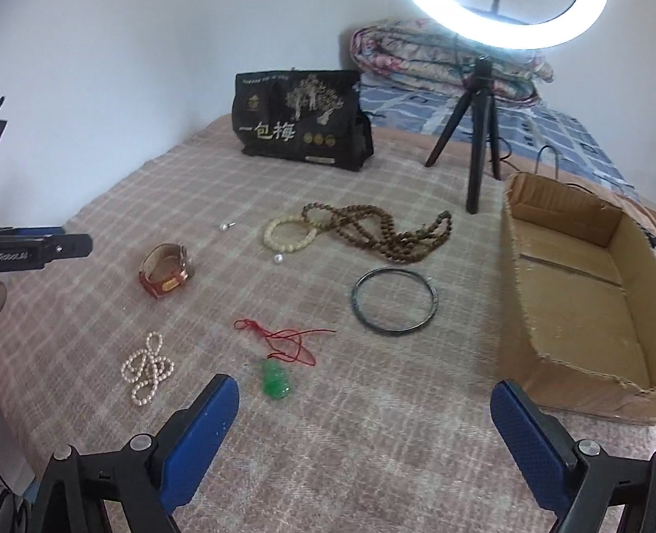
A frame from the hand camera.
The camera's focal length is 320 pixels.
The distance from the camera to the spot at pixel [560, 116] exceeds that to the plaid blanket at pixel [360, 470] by 86.8 centimetres.
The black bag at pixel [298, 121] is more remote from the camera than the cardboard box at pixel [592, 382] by 33.0 centimetres.
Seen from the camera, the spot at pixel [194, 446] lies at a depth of 7.3 centimetres.
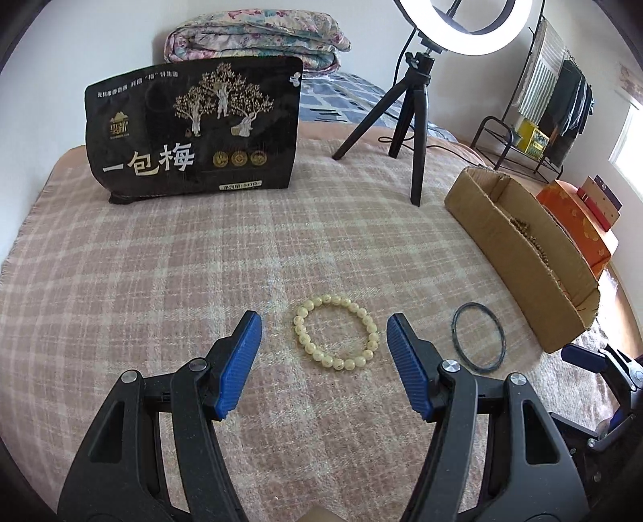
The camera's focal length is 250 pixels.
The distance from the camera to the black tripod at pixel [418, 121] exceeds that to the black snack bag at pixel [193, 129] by 6.7 centimetres.
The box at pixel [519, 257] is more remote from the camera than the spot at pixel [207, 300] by 4.0 centimetres.
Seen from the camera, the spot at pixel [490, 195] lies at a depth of 34.5 centimetres.
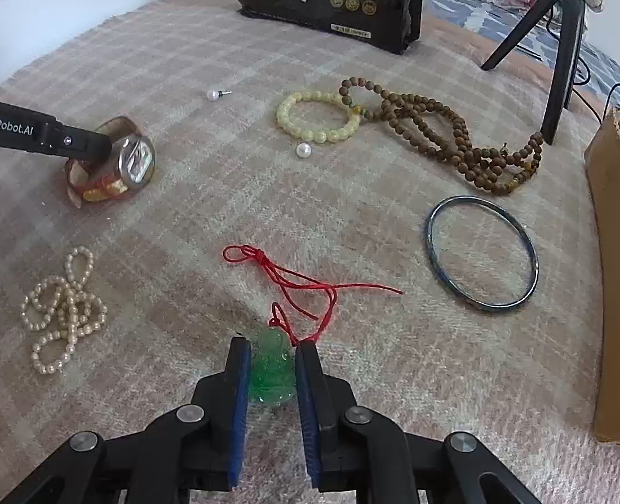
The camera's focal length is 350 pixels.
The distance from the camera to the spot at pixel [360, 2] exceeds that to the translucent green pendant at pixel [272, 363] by 17.1 centimetres.
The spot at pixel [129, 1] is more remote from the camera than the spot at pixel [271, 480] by 29.5 centimetres.
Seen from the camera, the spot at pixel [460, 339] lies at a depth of 13.8 centimetres.
